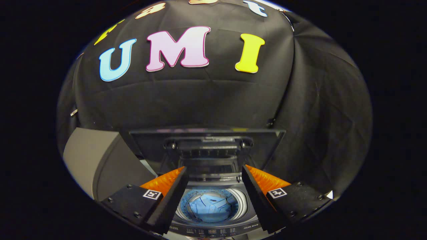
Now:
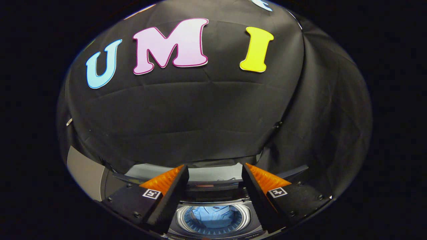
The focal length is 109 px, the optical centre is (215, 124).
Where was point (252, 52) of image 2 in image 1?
[246, 55]
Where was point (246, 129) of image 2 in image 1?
[241, 124]
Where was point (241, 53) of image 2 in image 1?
[236, 56]
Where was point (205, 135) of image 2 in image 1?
[204, 128]
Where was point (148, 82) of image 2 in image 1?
[158, 78]
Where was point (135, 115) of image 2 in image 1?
[143, 107]
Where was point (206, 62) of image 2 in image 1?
[207, 63]
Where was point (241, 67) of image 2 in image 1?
[236, 68]
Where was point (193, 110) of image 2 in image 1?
[195, 104]
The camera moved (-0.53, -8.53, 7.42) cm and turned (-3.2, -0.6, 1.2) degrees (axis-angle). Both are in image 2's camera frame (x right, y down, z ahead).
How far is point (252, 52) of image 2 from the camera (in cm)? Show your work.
Match in image 1: (246, 55)
Lens distortion: too large to triangulate
Depth: about 37.4 cm
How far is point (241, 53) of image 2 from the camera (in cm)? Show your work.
Match in image 1: (236, 56)
Lens distortion: too large to triangulate
Depth: about 37.9 cm
